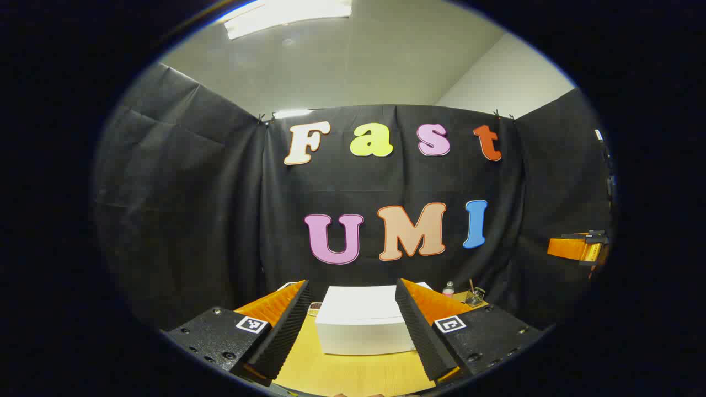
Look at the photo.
Depth reading at point column 268, row 135? Answer in a sentence. Point column 268, row 135 has a depth from the camera of 1.02 m.
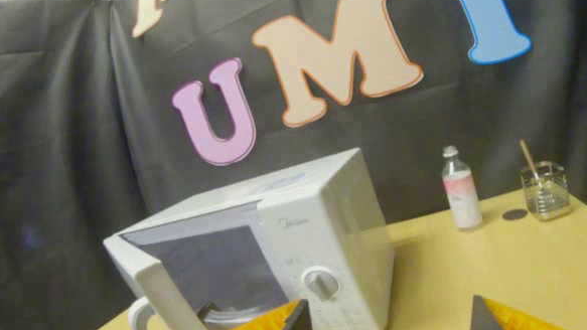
Depth reading at the microwave at column 305, row 242? Answer in a sentence. The microwave at column 305, row 242 has a depth from the camera of 0.35 m.
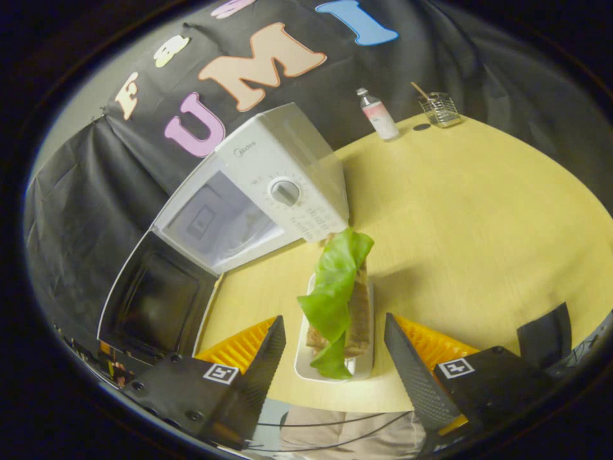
Depth reading at the plate at column 364, row 369? Answer in a sentence. The plate at column 364, row 369 has a depth from the camera of 0.14 m.
